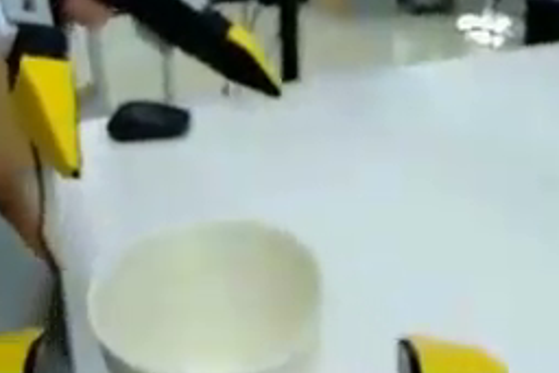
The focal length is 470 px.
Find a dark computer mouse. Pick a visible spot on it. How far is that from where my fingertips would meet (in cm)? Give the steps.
Where the fingertips would meet: pixel (254, 327), depth ≈ 12.8 cm
Dark computer mouse: pixel (138, 121), depth ≈ 51.7 cm
Forward = object depth − fingertip depth = 51.7 − 12.8 = 38.9 cm
Right of the fingertips ≈ -9.8 cm
Down from the fingertips ≈ -7.5 cm
Total distance = √(forward² + right² + down²) = √(38.9² + (-9.8)² + (-7.5)²) = 40.8 cm
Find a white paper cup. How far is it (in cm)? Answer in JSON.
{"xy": [206, 315], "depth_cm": 15.7}
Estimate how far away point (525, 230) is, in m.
0.315
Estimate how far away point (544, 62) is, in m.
0.764
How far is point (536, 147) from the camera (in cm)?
44.4
